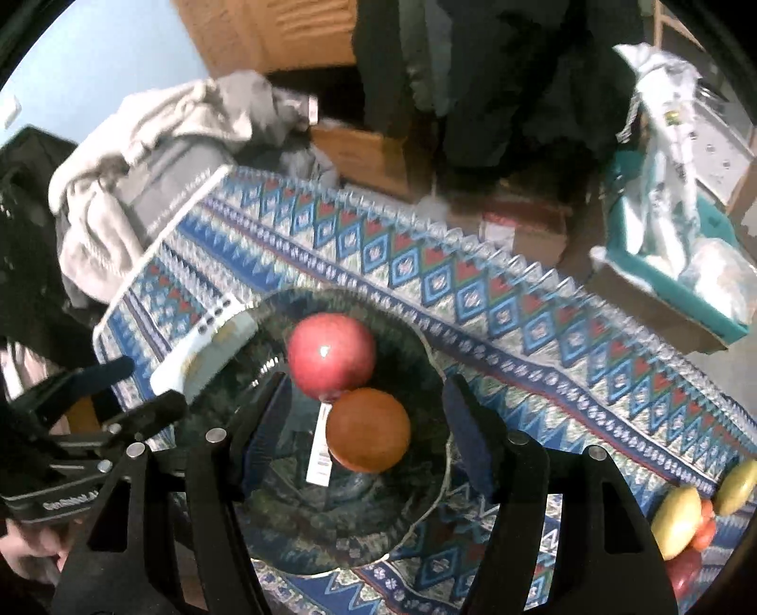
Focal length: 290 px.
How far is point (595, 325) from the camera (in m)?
0.195
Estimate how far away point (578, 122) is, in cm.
29.1
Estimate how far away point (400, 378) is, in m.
0.230
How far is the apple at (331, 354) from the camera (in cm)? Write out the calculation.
True size ≈ 6.3 cm
Endpoints: (327, 312), (335, 396)
Size in the image = √((335 - 327)² + (396 - 312)²) = 84 px
Distance = focal length × true size / size in the image = 290 × 6.3 / 84 = 21.8 cm
